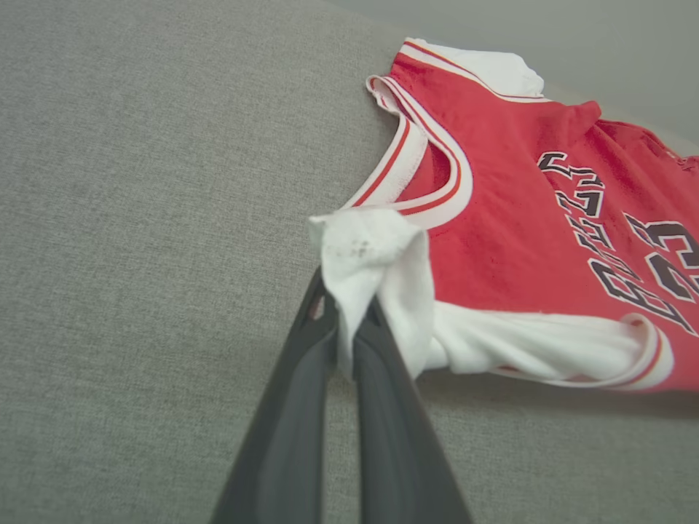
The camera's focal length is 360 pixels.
**Camera-to-point at <220, 336> range?
1. 16 cm
2. 67 cm
3. 33 cm**
1

**please estimate depth for the point at <193, 225>
1. 18 cm
2. 26 cm
3. 12 cm**
1

**Is the point at <515, 193> further away from the camera than the point at <201, 368>?
1. Yes
2. No**
1

**Taking 9.3 cm as the threshold, is the point at <471, 448> beyond it from the camera?
1. Yes
2. No**
1

**Measure the straight-line distance from the point at <201, 368> to the point at <186, 139>.
1. 22 cm
2. 13 cm**
2

**Next, the distance between the point at <220, 336> and the point at <515, 193>.
1. 21 cm
2. 41 cm
3. 11 cm**
1

**How far is the point at <531, 489> from where the picture was taken?
1. 3 cm
2. 18 cm
3. 6 cm
4. 10 cm**
2

**How much distance separates the camera from the point at <186, 139>?
1. 11 cm
2. 20 cm**
2

